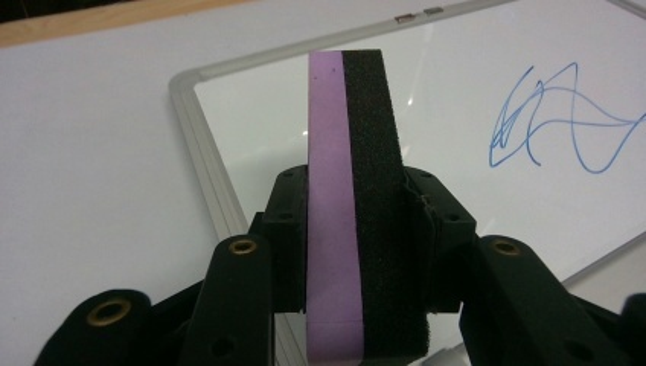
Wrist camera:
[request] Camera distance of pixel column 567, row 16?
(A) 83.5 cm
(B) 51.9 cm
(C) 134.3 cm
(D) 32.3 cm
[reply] D
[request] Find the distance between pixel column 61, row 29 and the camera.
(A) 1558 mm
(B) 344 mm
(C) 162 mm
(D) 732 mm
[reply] B
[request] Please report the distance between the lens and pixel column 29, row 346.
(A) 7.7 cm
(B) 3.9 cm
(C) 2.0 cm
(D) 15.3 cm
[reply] D
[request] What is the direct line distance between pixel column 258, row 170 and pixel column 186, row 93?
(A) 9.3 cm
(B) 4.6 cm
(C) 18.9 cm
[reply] A
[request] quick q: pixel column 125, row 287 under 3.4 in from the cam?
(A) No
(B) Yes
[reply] A
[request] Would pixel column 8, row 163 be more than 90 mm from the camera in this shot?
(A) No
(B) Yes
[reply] B
